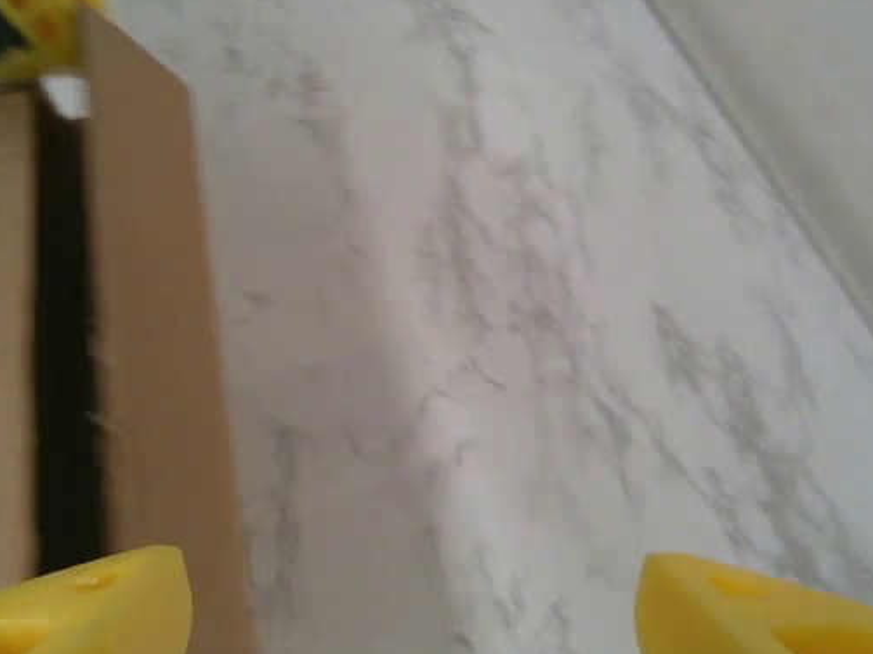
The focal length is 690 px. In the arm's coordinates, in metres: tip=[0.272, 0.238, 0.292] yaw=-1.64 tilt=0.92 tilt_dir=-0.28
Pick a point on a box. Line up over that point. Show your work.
Box: pixel (150, 351)
Where the gripper would land: (266, 635)
Offset right in the image ≈ -0.054 m
Offset up in the image ≈ 0.074 m
Image right, in the arm's axes = (cos(yaw), sin(yaw)) = (cos(-1.64), sin(-1.64)) = (-0.069, -0.998)
Image up, in the arm's axes = (-sin(yaw), cos(yaw)) = (0.998, -0.069)
Move = offset right * image right + offset up * image up = -0.054 * (-0.069, -0.998) + 0.074 * (0.998, -0.069) = (0.078, 0.049) m
Target = tip + move = (0.272, 0.238) + (0.078, 0.049) = (0.350, 0.287) m
Length of the move = sqrt(0.078^2 + 0.049^2) = 0.092 m
Lined up before the move (within 0.02 m)? 0.092 >= 0.02, so no
